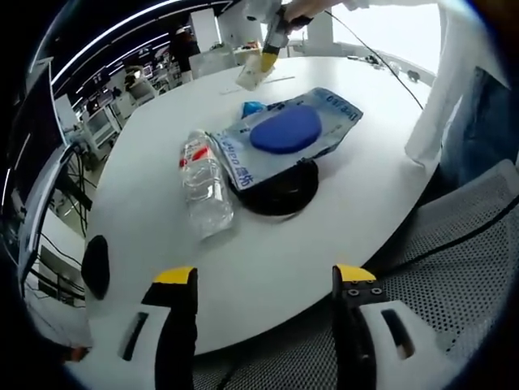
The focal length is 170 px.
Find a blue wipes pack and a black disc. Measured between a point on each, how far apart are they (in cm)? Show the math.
Blue wipes pack: pixel (285, 138), depth: about 21.4 cm
Black disc: pixel (280, 193), depth: about 19.5 cm
Difference across the image: about 7.2 cm
Depth difference = 21.4 - 19.5 = 1.9 cm
Distance = sqrt(difference across the image^2 + depth difference^2) = sqrt(7.2^2 + 1.9^2) = 7.4 cm
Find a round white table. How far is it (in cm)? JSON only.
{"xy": [162, 236], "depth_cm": 18.7}
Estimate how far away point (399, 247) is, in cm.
14.1
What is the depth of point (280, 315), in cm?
12.2
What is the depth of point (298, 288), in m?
0.14
